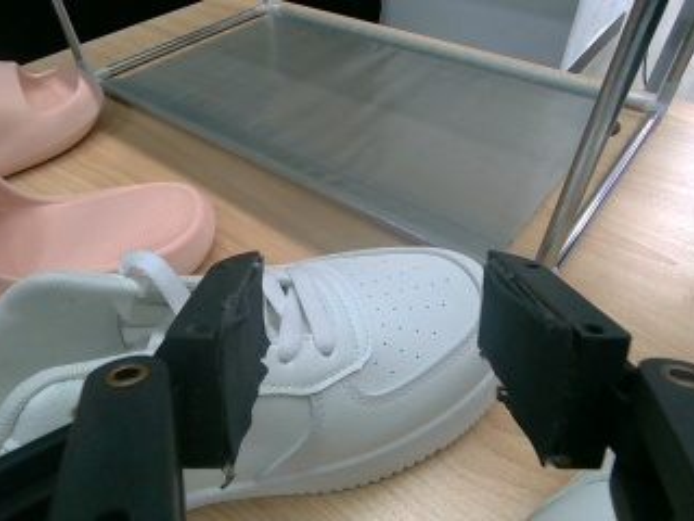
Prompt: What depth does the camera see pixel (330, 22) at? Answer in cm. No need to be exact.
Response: 57

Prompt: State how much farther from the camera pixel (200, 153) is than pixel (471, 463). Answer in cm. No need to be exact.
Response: 18

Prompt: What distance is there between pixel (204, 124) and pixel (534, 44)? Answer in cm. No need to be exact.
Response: 154

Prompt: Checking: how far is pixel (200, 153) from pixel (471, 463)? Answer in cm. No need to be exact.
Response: 31

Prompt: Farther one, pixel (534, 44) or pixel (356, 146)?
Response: pixel (534, 44)

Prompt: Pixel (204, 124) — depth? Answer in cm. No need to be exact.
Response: 41

